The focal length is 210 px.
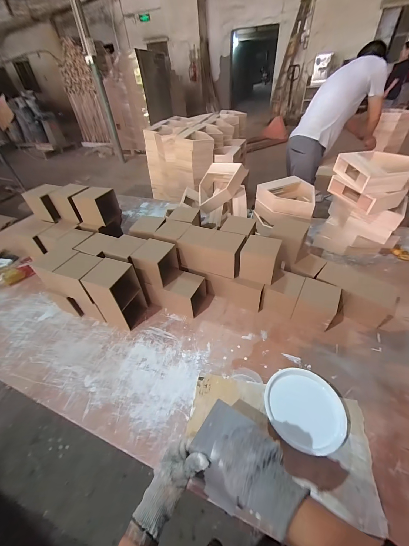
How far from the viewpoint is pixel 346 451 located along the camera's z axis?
478mm

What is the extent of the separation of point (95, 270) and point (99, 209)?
263 millimetres

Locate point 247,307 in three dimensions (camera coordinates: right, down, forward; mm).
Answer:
(156, 124, 772)

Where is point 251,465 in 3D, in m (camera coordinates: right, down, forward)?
(0.065, 0.265, 0.295)

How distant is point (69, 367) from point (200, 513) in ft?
2.966

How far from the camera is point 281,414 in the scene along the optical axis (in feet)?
1.635

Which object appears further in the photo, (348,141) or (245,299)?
(348,141)

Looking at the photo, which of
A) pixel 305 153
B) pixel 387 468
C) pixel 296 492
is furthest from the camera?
pixel 305 153

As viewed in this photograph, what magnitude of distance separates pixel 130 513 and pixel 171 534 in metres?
0.430

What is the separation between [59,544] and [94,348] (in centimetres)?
111.0

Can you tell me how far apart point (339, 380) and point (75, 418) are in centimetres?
71.9

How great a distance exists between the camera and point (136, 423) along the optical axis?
554 millimetres

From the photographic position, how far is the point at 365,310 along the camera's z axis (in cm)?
67.8

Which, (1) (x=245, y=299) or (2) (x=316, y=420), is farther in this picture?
(1) (x=245, y=299)

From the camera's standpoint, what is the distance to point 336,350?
2.126ft

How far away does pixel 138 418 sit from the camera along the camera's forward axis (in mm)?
562

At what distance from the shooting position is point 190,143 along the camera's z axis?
1.438 meters

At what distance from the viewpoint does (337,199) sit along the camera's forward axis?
86.8 centimetres

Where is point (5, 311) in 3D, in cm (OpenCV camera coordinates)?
(-86.6, 16.6, 93.2)

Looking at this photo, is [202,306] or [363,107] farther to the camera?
[363,107]

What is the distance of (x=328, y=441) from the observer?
45.6 cm

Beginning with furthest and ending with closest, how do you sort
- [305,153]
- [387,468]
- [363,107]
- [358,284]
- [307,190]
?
[363,107], [305,153], [307,190], [358,284], [387,468]

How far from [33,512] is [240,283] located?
1498 millimetres
